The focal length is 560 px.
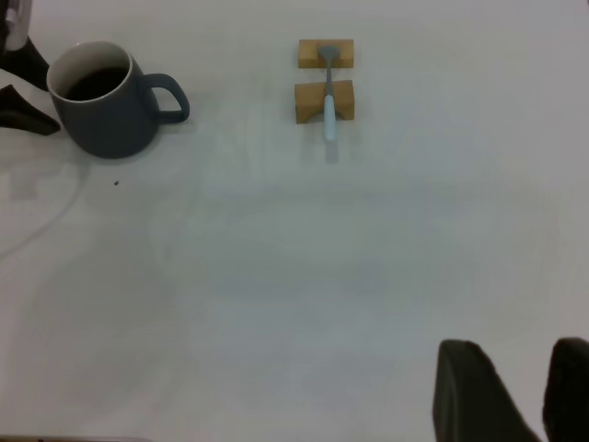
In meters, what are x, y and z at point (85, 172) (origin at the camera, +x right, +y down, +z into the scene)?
(-0.207, -0.054, 0.570)

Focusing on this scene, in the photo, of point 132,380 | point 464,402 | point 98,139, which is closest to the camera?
point 464,402

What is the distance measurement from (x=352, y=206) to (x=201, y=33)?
0.958 ft

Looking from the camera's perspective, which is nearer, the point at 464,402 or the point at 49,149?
the point at 464,402

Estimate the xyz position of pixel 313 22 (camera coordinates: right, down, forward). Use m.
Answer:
(0.028, -0.241, 0.667)

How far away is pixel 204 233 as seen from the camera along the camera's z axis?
0.53 metres

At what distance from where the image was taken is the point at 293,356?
1.544 ft

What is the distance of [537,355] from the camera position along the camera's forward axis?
0.47m

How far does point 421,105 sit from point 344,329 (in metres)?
0.27

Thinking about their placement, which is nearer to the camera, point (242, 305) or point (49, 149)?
point (242, 305)

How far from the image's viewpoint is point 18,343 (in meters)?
0.48

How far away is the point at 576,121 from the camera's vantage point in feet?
1.92

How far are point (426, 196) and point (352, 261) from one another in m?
0.10

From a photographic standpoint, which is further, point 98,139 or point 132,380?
point 98,139

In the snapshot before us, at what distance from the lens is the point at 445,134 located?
580 millimetres

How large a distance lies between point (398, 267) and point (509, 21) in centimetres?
35.1

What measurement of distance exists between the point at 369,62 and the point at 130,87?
0.876 feet

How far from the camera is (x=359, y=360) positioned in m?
0.47

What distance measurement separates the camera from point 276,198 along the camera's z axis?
54.9 centimetres

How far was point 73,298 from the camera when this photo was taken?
19.78 inches

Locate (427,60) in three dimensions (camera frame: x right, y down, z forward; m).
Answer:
(0.154, -0.186, 0.632)

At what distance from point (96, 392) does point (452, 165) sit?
390 mm

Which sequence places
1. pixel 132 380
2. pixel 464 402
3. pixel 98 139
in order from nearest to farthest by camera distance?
pixel 464 402
pixel 132 380
pixel 98 139
